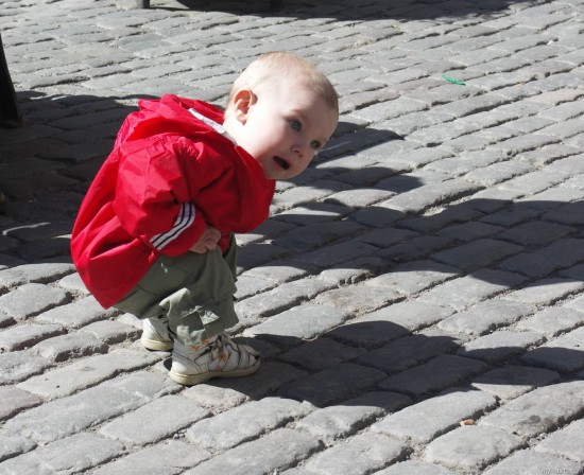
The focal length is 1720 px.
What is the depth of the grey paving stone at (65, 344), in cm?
598.7
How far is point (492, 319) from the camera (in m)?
6.22
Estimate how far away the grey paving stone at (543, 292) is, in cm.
654.8
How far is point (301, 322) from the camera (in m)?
6.24
